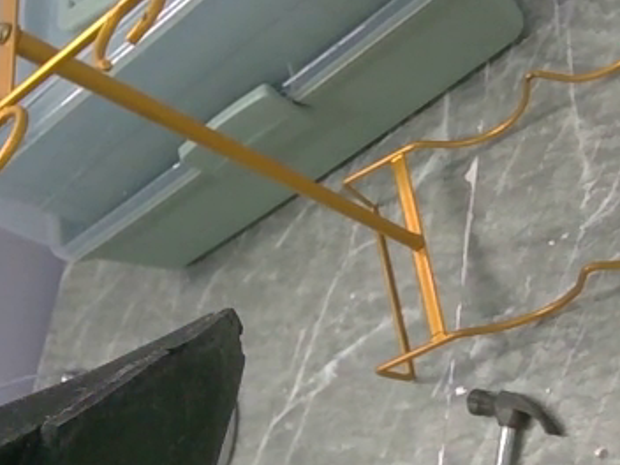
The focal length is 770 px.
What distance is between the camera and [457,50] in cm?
56.2

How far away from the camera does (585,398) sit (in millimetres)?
462

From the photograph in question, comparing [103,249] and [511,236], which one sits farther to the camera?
[103,249]

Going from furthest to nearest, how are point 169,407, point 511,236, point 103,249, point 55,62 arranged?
point 103,249
point 511,236
point 55,62
point 169,407

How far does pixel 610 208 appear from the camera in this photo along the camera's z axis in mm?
486

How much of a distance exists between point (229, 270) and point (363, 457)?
9.02 inches

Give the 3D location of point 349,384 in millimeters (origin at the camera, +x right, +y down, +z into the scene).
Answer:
(31, 116, 593)

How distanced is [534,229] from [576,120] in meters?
0.085

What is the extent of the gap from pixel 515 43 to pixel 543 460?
1.032ft

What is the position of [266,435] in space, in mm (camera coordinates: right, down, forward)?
(-32, 163, 635)

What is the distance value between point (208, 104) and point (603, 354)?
12.57 inches

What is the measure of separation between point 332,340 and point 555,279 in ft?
0.641

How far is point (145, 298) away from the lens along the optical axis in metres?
0.788

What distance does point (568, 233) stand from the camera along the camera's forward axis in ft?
1.651

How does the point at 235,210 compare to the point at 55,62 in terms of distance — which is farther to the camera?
the point at 235,210

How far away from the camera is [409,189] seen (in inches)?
21.59

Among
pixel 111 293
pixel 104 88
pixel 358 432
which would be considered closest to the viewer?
pixel 104 88

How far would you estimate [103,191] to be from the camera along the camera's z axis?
2.062 ft

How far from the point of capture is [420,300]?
1.876 feet

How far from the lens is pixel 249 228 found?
71.8 cm

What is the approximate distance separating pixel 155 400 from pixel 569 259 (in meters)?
0.425

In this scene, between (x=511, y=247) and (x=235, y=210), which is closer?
(x=511, y=247)

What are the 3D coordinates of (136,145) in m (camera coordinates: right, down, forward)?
(-0.119, -0.062, 0.588)
